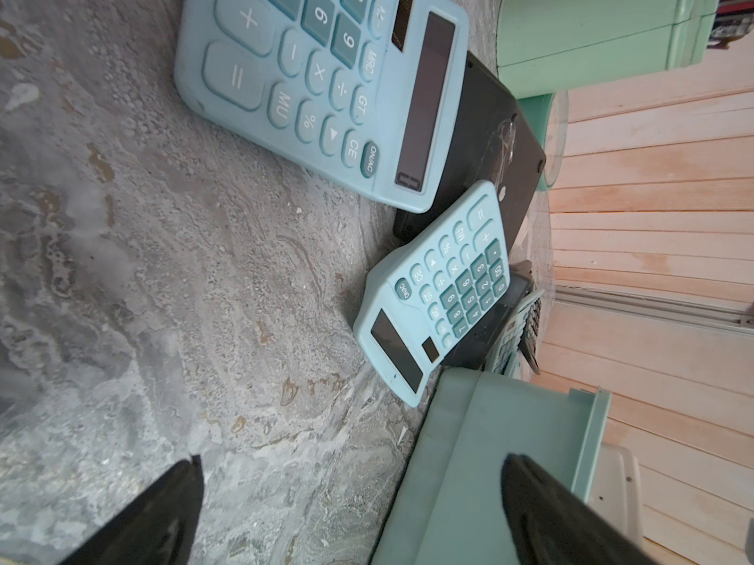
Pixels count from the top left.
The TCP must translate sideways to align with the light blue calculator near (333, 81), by 9 millimeters left.
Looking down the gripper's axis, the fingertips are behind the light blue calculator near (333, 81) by 115 millimeters.
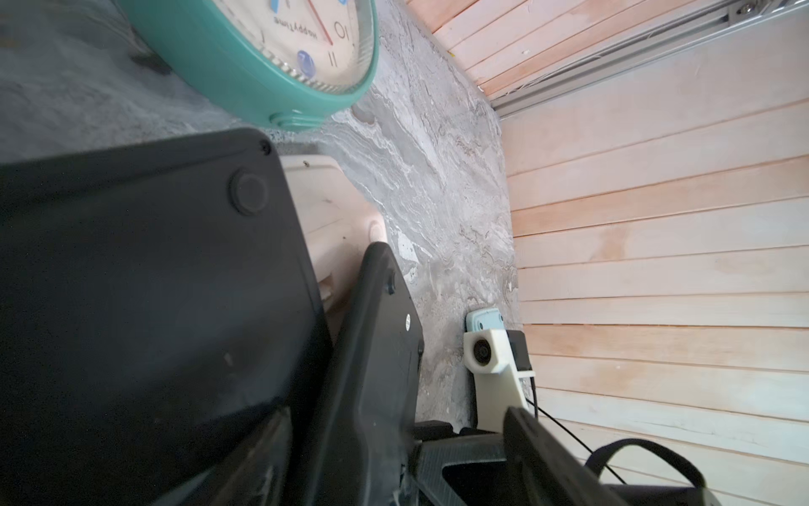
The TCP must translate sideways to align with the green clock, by 45 millimeters left.
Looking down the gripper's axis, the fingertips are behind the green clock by 68 millimeters.
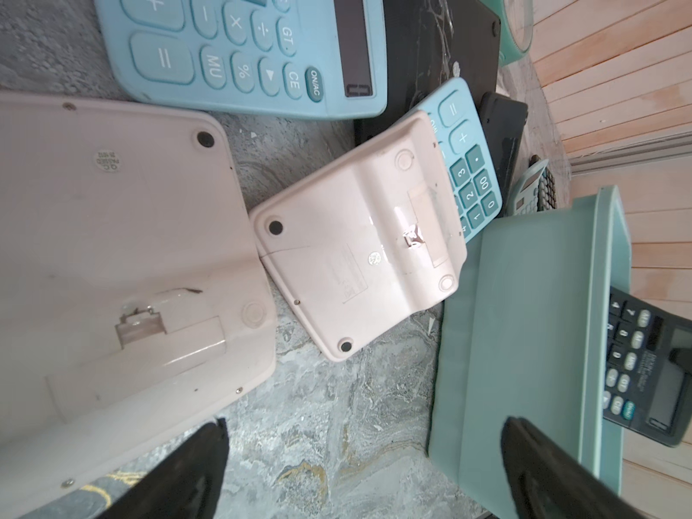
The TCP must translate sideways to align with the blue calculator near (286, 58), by 43 millimeters left.
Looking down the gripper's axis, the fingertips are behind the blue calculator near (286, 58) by 131 millimeters.
